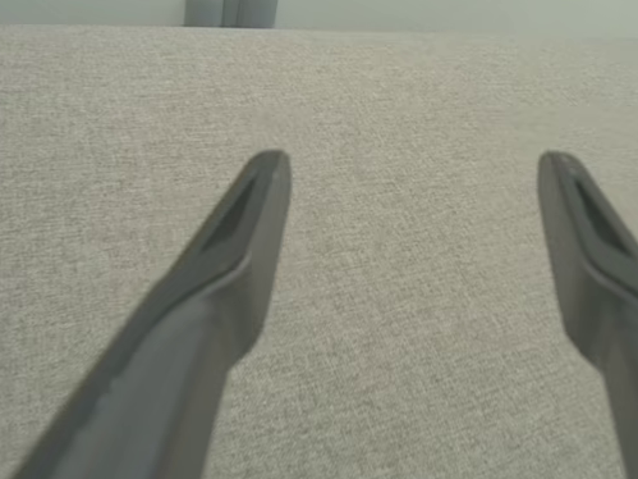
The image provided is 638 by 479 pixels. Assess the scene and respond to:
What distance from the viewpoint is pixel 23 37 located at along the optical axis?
0.970 feet

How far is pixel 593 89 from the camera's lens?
0.384 m

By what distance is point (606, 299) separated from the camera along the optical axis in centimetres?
8.1

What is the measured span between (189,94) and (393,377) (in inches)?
6.21

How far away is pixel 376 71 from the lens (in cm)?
33.8

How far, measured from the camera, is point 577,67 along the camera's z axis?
0.403 meters

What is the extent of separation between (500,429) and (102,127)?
18.7 cm

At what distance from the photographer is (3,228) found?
0.217m

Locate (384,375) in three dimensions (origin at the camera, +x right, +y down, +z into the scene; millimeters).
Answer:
(22, 43, 209)

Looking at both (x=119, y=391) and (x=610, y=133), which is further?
(x=610, y=133)

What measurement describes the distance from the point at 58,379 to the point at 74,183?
0.252ft

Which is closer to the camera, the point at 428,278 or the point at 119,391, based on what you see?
the point at 119,391

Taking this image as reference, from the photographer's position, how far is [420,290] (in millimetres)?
235

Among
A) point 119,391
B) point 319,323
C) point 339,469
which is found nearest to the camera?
point 119,391

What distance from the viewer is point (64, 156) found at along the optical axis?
24.3cm

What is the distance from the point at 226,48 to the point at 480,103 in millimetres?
142

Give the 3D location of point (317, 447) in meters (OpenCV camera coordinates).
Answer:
(0.001, 0.059, 0.190)

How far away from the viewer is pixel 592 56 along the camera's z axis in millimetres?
422

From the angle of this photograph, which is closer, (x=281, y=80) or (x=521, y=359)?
(x=521, y=359)

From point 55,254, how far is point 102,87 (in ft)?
0.315

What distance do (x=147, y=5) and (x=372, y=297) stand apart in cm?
47.9

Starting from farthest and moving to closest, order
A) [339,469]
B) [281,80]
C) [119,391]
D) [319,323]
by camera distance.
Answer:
[281,80]
[319,323]
[339,469]
[119,391]

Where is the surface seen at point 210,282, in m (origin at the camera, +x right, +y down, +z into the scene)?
(-0.014, 0.005, 0.086)
